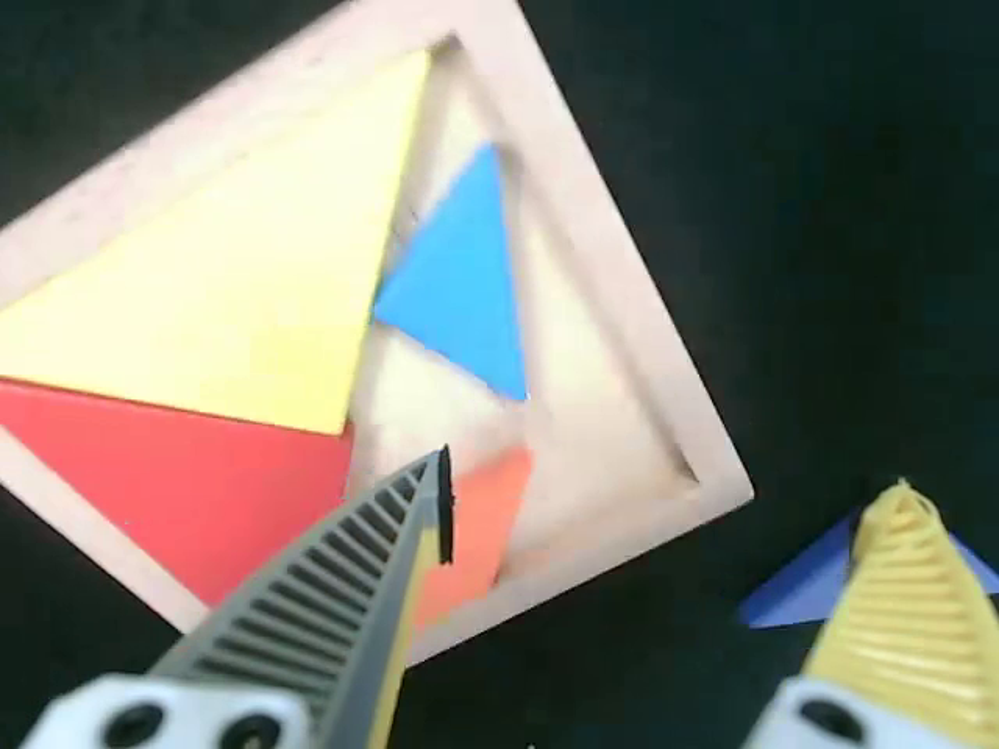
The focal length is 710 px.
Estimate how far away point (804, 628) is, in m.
0.177
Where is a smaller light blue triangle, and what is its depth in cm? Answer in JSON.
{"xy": [461, 297], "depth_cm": 12.7}
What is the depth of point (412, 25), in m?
0.108
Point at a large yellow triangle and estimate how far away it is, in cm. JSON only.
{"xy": [236, 297], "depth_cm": 12.3}
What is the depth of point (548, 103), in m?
0.115
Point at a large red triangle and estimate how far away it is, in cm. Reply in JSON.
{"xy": [172, 468], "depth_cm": 13.7}
